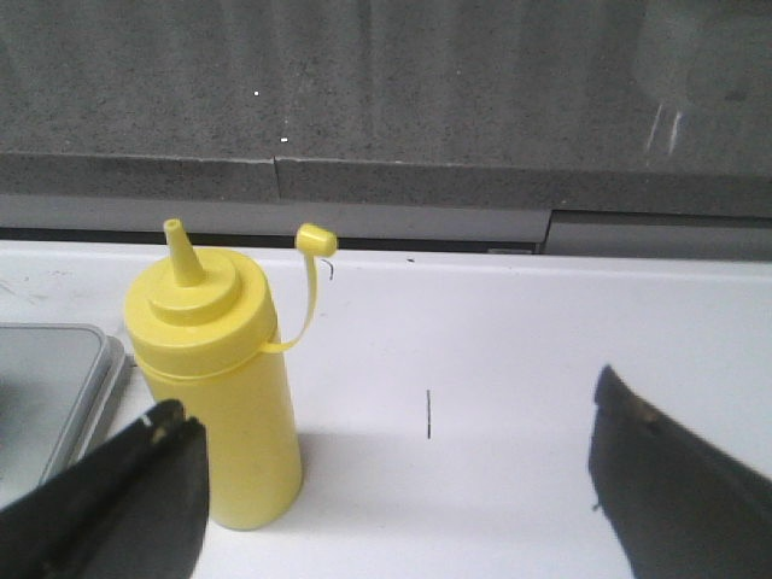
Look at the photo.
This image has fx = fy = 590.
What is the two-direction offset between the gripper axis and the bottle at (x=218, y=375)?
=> left by 3 inches, down by 2 inches
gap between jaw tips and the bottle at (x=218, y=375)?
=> 6 inches
